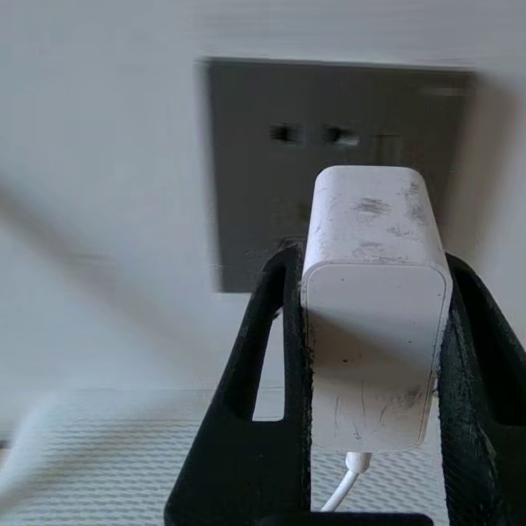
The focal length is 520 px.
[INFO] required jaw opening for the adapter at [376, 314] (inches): 1.1
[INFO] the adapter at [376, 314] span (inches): 2.8
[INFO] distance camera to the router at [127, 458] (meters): 0.213
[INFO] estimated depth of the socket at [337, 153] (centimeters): 18.5
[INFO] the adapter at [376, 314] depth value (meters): 0.105
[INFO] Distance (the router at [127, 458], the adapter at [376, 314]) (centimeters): 15.6
